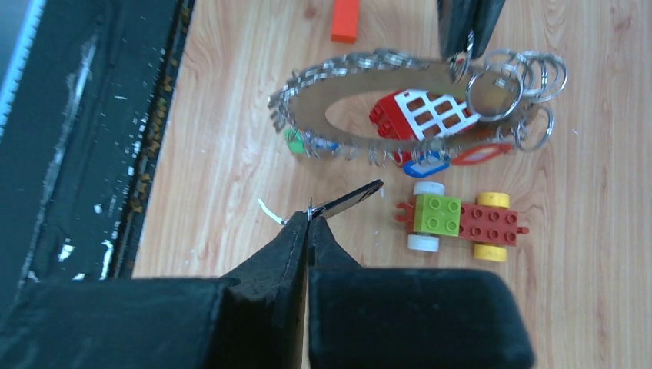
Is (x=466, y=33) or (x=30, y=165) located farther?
(x=30, y=165)

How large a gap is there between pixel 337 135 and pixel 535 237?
0.252 meters

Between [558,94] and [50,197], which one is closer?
[50,197]

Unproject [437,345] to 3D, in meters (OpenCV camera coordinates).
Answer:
(0.010, 0.015, 0.029)

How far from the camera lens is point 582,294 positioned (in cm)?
32.0

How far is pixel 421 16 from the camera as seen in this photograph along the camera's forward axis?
1.147 ft

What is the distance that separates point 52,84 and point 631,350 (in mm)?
602

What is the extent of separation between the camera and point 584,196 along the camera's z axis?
0.335m

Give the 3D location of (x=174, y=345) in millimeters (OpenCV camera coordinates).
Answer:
(-14, 15, 30)

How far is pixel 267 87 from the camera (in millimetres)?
323

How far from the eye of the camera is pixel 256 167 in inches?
12.23

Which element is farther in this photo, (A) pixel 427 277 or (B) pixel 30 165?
(B) pixel 30 165

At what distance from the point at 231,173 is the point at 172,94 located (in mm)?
97

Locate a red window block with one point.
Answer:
(427,115)

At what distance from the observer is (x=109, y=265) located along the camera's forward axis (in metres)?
0.289

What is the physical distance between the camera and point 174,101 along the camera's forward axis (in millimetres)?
314

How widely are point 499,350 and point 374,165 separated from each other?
0.295 m

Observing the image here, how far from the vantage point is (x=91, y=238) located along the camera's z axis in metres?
0.289
